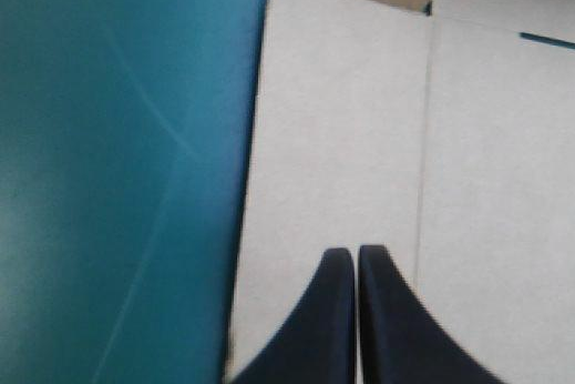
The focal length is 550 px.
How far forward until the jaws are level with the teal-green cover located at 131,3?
20.4 centimetres

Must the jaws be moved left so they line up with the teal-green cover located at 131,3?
Yes

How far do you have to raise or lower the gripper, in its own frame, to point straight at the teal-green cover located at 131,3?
Up 3.7 centimetres

